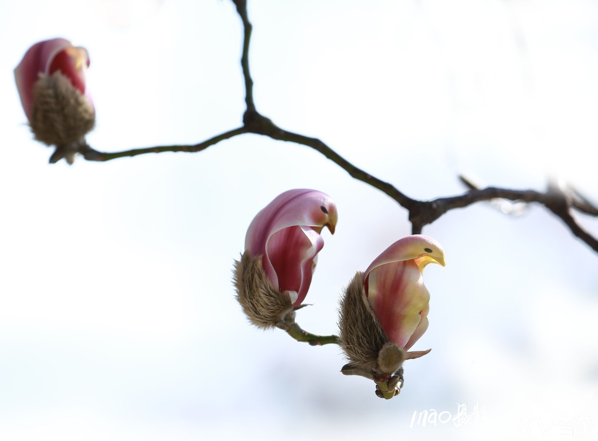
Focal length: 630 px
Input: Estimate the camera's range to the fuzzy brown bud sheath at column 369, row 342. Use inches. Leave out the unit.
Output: 8.2
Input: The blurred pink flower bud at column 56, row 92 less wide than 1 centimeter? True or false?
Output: False.
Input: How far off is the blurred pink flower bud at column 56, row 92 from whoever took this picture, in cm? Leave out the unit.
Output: 23.2
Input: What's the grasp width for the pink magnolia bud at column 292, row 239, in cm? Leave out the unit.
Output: 2.6
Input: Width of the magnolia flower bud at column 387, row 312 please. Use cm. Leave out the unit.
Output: 2.9
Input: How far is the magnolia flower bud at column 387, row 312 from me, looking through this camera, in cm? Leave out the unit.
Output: 20.8
